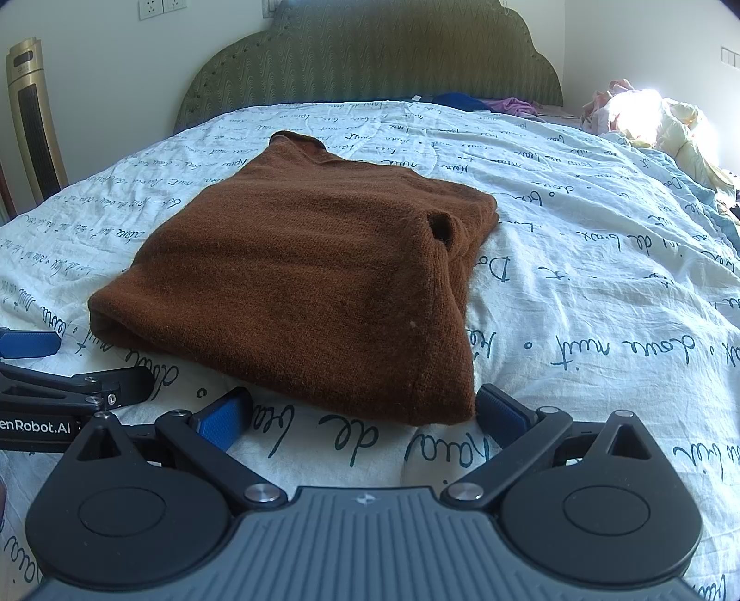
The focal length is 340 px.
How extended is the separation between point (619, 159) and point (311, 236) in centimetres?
51.1

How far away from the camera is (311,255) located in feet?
0.513

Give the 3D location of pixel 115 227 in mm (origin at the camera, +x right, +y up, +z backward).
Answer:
(-270, 90, -286)

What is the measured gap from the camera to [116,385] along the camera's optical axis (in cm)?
12.0

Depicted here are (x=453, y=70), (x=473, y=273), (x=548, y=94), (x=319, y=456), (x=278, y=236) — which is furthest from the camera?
(x=548, y=94)

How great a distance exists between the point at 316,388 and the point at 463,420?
5.0 centimetres

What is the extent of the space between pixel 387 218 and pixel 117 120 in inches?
48.92

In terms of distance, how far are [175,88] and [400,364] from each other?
1.283 meters

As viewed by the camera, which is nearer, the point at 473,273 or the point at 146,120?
the point at 473,273

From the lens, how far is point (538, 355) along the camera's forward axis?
148 mm

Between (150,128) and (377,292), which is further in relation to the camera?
(150,128)

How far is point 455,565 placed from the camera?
39mm

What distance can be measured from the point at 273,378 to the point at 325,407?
21mm

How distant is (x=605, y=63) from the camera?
1.243 meters

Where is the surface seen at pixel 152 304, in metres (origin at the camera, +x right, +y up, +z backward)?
(-0.104, 0.004, -0.142)

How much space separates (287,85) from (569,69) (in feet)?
5.814

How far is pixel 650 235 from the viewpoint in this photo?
208mm

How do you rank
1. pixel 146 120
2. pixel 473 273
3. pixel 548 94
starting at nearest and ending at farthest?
1. pixel 473 273
2. pixel 146 120
3. pixel 548 94

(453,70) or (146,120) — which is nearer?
(146,120)

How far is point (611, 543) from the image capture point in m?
0.036

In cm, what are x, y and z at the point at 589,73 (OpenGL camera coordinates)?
(133.3, 144.2, -137.3)

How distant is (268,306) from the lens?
136 millimetres

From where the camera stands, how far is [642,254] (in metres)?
0.207
